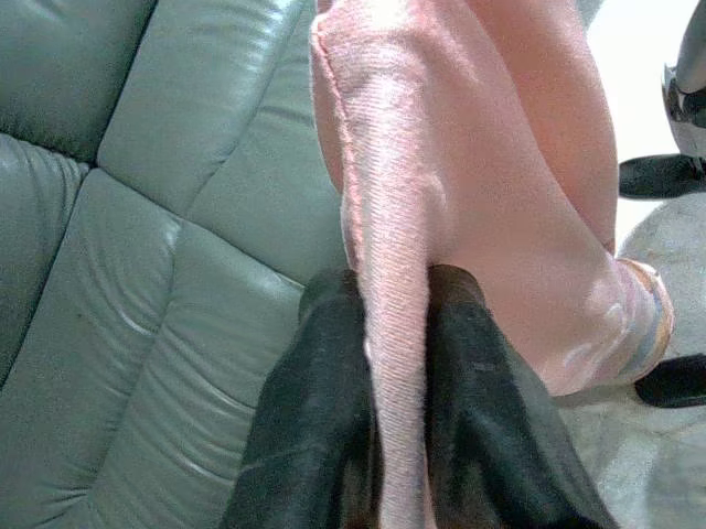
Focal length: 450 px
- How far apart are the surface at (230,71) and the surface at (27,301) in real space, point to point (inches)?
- 18.2 inches
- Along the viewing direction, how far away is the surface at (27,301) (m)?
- 0.668 metres
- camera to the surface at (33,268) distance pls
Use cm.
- 66.6 centimetres
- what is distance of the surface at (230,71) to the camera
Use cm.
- 56.9 centimetres
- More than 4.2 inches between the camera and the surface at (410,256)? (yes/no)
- No
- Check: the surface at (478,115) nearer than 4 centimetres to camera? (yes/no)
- No
